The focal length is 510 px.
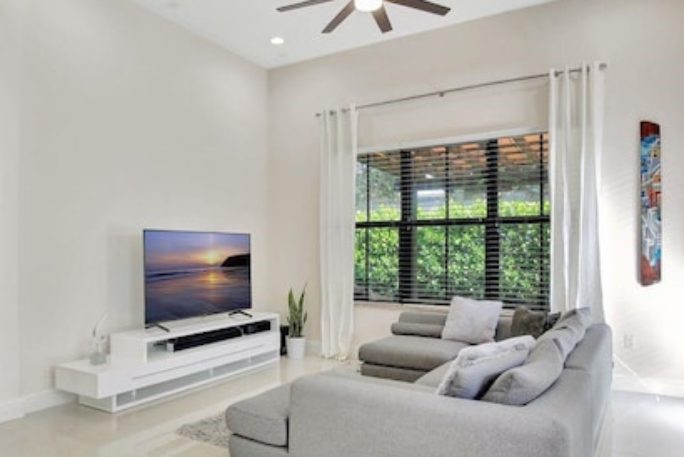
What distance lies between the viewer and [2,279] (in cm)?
347

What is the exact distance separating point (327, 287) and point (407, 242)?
102 cm

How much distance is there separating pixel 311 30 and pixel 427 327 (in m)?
3.22

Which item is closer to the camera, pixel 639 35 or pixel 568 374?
pixel 568 374

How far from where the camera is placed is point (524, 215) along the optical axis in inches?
202

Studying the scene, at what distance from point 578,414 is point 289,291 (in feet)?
14.3

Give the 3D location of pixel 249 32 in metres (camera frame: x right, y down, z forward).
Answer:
(-0.99, -2.03, 5.41)

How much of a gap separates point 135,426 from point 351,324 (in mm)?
2813

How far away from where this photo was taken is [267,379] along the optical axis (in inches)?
185

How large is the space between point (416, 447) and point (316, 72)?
4988 millimetres

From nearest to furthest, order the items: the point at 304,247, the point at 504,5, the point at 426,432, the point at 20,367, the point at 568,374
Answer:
the point at 426,432 → the point at 568,374 → the point at 20,367 → the point at 504,5 → the point at 304,247

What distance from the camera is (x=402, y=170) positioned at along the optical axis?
18.8 feet

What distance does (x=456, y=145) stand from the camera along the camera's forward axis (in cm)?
545

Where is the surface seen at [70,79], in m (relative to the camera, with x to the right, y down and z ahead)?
(-2.23, -1.22, 4.10)

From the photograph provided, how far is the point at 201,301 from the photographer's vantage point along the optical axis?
4705 mm

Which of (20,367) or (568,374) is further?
(20,367)

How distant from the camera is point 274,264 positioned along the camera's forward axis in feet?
20.9

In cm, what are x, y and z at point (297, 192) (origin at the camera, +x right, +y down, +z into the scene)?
(-56, -42, 625)

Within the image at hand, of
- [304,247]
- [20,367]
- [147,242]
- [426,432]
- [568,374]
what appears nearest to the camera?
[426,432]

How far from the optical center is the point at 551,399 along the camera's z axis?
2.20m

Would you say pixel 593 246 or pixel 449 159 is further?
pixel 449 159

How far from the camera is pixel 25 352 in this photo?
11.8ft

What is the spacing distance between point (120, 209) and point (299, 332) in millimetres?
2465
